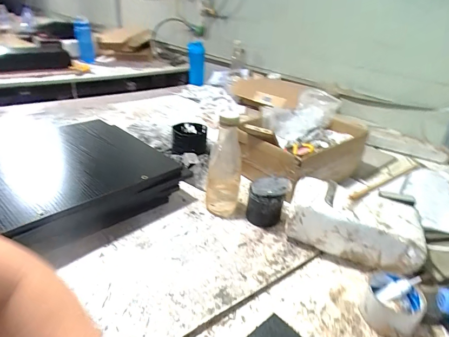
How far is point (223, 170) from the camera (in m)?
0.639
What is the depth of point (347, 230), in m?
0.559
